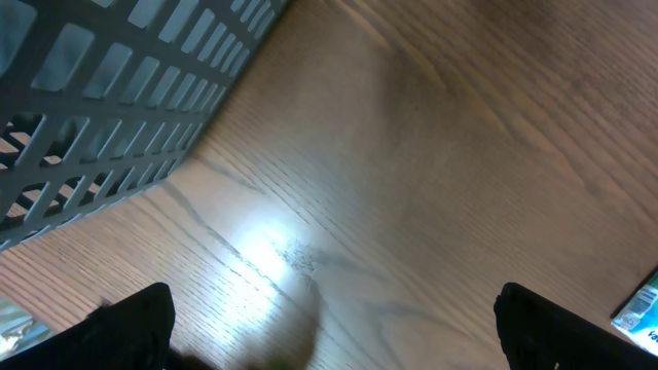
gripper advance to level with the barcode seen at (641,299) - 15.9 cm
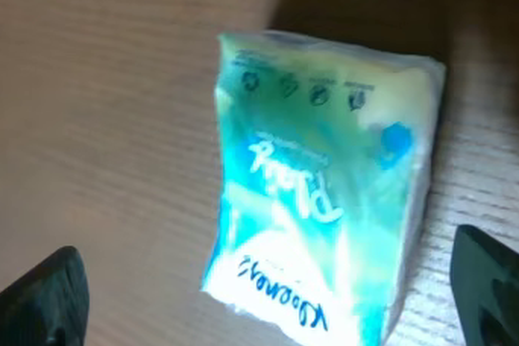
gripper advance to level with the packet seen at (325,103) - 2.3 cm
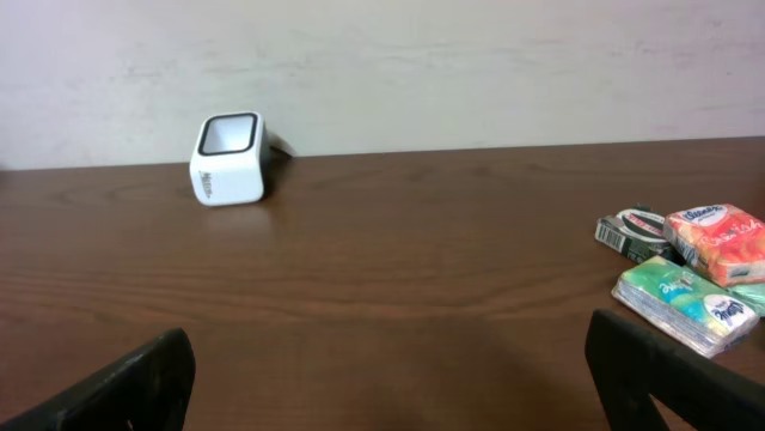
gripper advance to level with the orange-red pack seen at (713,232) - 20.3 cm
